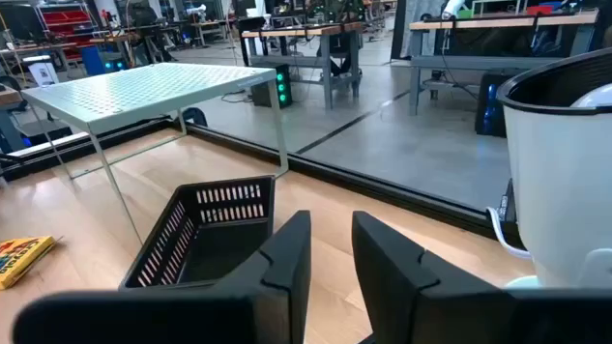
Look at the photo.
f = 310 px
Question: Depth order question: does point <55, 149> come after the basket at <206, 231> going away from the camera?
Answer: yes

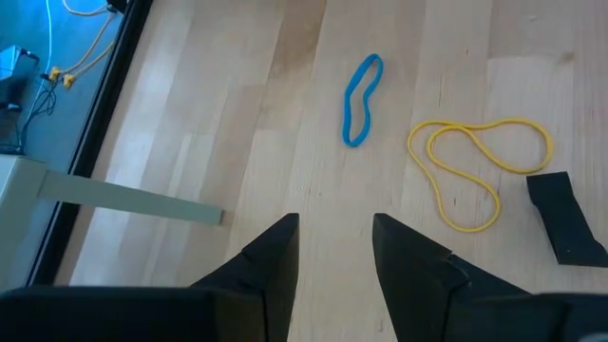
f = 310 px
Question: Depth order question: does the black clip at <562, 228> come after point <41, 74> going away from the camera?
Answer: no

